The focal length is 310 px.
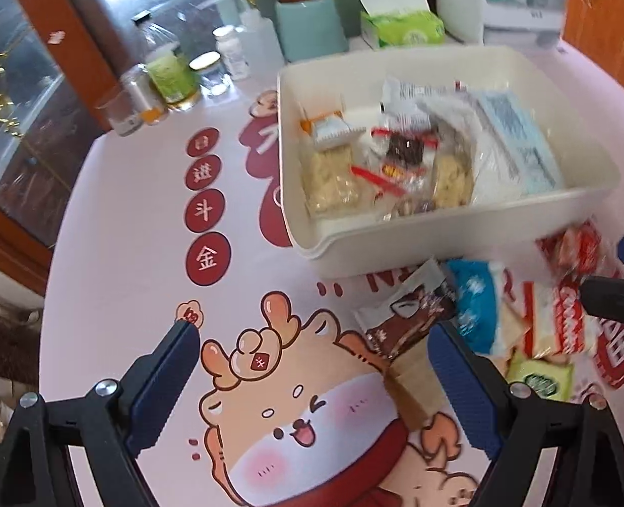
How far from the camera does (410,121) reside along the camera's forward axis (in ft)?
0.962

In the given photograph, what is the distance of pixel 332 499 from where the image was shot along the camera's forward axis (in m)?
0.186

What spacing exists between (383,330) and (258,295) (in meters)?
0.117

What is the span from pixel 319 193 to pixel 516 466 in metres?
0.269

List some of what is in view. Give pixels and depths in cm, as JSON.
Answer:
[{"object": "brown chocolate packet", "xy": [406, 313], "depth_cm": 22.9}, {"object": "pink tablecloth", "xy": [111, 252], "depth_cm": 34.8}, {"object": "deer cartoon", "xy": [307, 408], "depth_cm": 22.6}]

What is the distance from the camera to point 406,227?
19.5 centimetres

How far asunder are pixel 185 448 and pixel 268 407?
92mm

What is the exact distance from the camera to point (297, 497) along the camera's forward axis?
190mm

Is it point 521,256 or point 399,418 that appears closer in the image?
point 399,418

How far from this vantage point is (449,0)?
372mm

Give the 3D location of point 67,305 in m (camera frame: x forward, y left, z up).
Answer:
(0.324, 0.334, -0.076)

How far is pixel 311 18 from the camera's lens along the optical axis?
1.241 ft

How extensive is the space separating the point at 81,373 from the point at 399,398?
0.347m

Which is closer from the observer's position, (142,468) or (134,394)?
(134,394)

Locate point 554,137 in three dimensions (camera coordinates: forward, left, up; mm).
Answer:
(255, -278, 129)

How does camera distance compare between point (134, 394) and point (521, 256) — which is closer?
point (134, 394)

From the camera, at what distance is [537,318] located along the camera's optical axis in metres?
0.213

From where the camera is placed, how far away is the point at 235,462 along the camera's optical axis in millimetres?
211
